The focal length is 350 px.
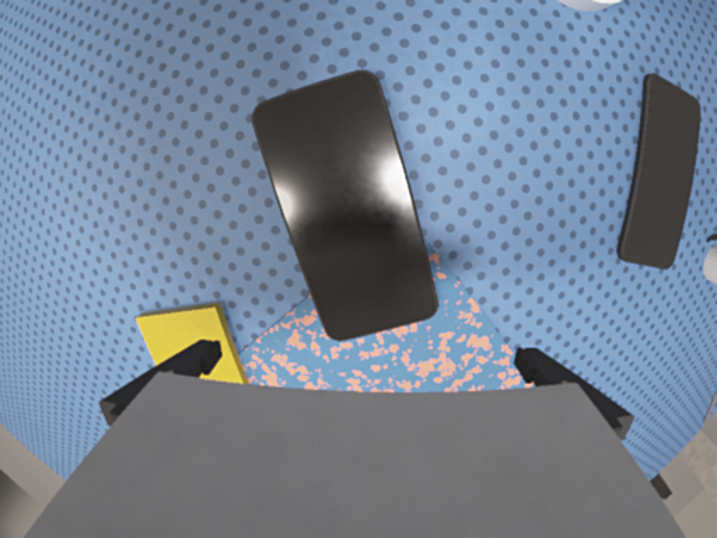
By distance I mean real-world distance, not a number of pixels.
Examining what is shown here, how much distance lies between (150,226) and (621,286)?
34.3 centimetres

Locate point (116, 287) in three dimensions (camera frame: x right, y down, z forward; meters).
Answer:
(-0.184, 0.014, 0.225)

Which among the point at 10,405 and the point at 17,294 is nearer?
the point at 17,294

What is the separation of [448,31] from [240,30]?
0.122 meters

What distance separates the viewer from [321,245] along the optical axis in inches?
7.91

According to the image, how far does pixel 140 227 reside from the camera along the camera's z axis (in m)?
0.210

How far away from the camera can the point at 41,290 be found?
22.9 cm

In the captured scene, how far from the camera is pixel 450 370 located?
0.238 m

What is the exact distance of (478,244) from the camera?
8.28 inches

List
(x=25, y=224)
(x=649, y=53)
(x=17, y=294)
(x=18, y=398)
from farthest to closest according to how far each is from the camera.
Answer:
(x=18, y=398) → (x=17, y=294) → (x=25, y=224) → (x=649, y=53)

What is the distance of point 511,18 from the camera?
162 mm

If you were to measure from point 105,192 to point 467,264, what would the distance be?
25.2cm

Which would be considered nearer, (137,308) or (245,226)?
(245,226)

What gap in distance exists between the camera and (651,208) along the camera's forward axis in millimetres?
189

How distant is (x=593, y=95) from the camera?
0.574 feet

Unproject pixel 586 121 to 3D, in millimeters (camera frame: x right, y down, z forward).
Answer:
(146, -95, 181)

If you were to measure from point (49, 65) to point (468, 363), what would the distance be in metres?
0.395

